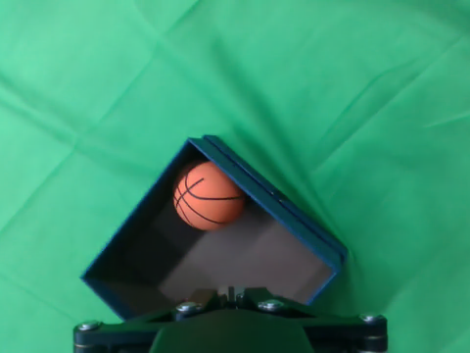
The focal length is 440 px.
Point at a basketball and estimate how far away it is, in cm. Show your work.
Pixel: (210, 199)
Edges: (184, 175), (228, 223)
Size in the image = sqrt((228 - 184)^2 + (223 - 175)^2) = 65 px
Actual size: about 5.3 cm
Distance = focal length * actual size / size in the image = 440 * 5.3 / 65 = 35.9 cm
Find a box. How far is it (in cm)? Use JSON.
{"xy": [164, 259], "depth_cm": 41.9}
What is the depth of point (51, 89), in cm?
43.5
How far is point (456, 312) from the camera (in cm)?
36.7
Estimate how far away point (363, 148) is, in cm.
37.5
